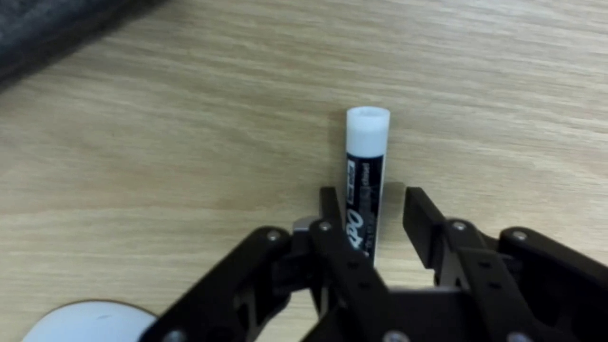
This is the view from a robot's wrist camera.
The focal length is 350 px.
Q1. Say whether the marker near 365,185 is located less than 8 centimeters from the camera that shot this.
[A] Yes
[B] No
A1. [B]

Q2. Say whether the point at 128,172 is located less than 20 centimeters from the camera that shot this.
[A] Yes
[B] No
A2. [A]

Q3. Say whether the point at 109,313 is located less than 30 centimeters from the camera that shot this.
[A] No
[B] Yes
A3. [B]

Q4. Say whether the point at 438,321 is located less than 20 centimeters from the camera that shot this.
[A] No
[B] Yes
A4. [B]

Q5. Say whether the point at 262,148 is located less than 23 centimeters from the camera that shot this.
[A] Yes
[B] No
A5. [A]

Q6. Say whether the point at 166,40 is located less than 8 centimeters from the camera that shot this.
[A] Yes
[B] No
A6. [B]

